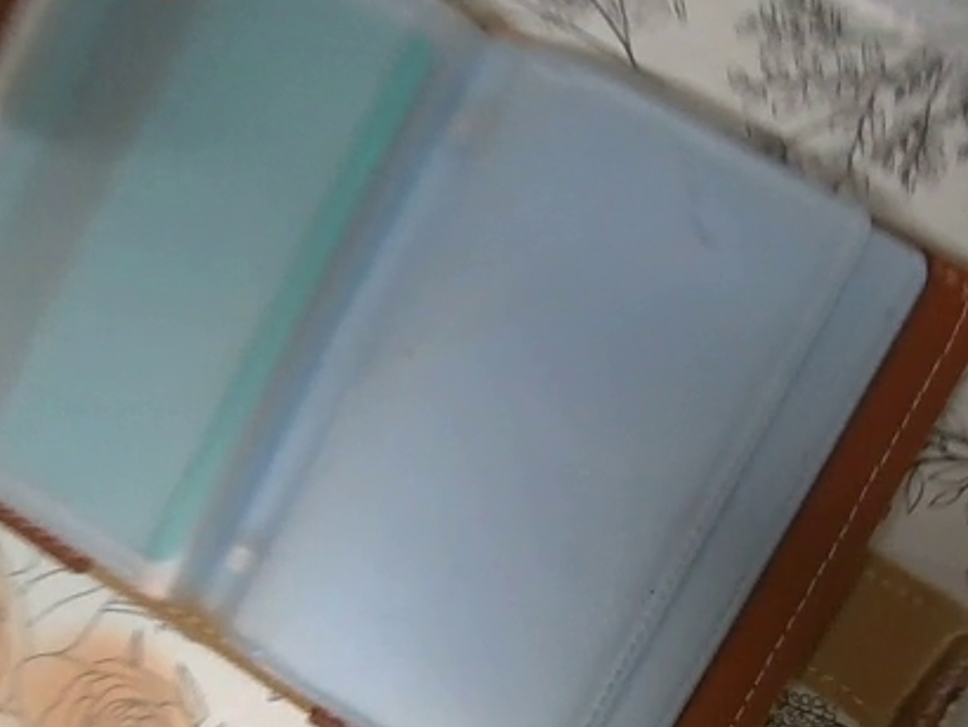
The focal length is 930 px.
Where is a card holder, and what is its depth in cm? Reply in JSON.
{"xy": [362, 324], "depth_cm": 13.1}
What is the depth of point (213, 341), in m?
0.133
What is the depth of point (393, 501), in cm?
13.1
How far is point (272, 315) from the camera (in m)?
0.132
